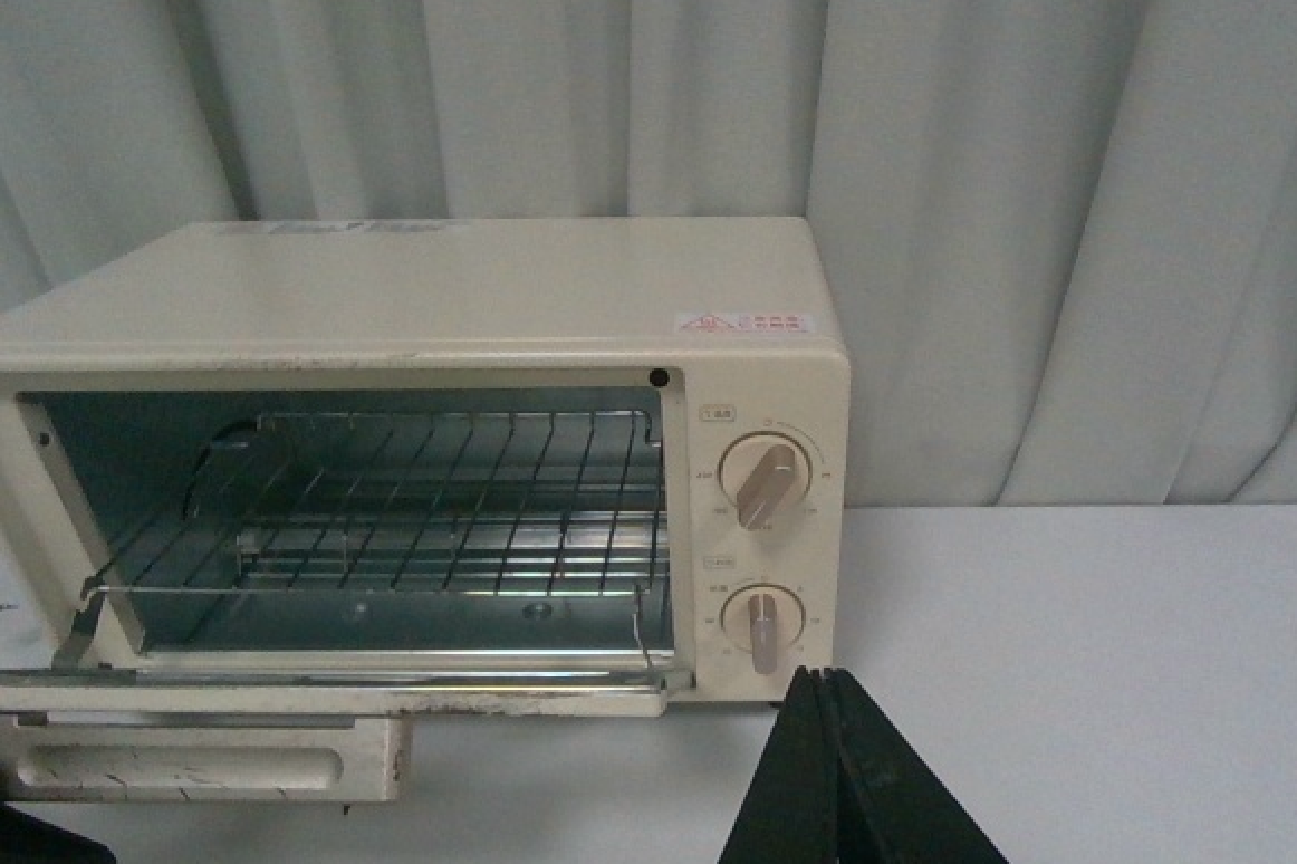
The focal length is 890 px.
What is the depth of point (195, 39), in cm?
47.6
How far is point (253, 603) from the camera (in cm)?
47.1
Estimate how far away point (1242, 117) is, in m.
0.441
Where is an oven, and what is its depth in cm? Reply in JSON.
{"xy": [344, 481], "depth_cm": 54.4}
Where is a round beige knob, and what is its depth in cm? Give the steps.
Position in the image: (766, 465)
Edges: (729, 495), (807, 458)
Size in the image = sqrt((807 - 729)**2 + (495 - 458)**2) = 86 px
Actual size ~ 3.5 cm
Distance from the camera = focal length * actual size / size in the image = 890 * 3.5 / 86 = 36.2 cm
